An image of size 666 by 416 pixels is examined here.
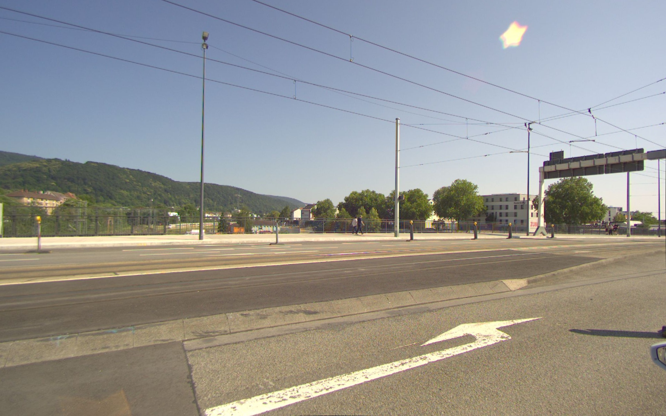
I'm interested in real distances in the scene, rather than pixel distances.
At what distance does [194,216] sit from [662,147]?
1567 inches

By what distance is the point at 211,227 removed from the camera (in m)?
25.7

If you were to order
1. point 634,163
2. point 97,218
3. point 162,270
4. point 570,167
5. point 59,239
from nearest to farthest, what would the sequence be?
point 162,270
point 59,239
point 97,218
point 634,163
point 570,167

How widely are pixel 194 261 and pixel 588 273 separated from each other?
1030 cm

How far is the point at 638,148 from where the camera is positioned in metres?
32.2

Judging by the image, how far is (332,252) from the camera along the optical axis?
11767mm

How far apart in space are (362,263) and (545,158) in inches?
1543

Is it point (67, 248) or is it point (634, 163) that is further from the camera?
point (634, 163)

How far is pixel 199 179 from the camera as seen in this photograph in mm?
21257

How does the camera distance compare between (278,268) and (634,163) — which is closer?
(278,268)

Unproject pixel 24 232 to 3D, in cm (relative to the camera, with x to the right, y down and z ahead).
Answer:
(-1866, 127, 2047)

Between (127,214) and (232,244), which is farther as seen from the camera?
(127,214)

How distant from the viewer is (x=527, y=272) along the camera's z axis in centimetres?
797

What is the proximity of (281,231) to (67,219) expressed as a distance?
14.2 metres

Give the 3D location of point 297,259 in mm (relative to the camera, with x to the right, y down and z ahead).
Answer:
(-1086, 1321, 9598)

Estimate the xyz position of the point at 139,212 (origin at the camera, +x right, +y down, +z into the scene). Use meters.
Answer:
(-13.55, 0.15, 23.59)

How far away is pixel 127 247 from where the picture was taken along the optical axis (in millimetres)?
16267

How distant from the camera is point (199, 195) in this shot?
21.3 metres

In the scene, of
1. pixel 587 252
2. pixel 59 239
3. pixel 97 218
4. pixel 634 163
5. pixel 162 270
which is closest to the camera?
pixel 162 270

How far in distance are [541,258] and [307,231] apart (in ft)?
64.5

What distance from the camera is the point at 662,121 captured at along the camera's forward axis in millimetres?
14103

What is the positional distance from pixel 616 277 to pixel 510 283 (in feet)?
11.5

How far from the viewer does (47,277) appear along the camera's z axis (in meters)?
6.51
